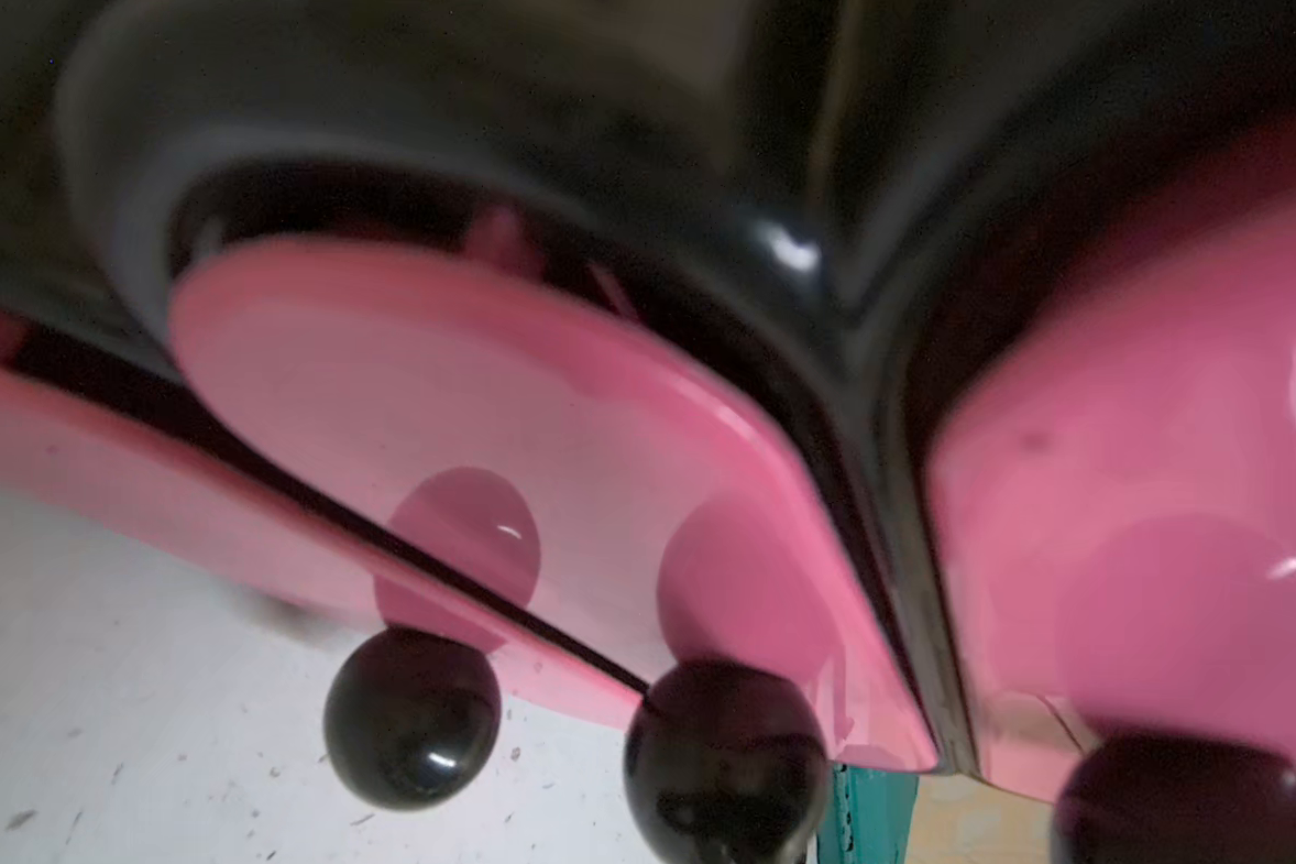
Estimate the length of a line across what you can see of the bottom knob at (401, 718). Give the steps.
Physical span ≈ 2.8 cm
Edge pixels: (329, 696), (492, 747)
Span in pixels = √((492 - 329)² + (747 - 696)²) = 171 px
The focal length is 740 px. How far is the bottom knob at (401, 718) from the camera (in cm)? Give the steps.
Depth = focal length · physical span / span in pixels = 740 · 2.8 / 171 = 12.1 cm
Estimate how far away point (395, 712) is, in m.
0.122
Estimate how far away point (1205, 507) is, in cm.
5.4
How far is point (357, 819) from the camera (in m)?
0.167
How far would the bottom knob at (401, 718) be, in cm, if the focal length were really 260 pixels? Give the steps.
Depth = focal length · physical span / span in pixels = 260 · 2.8 / 171 = 4.3 cm
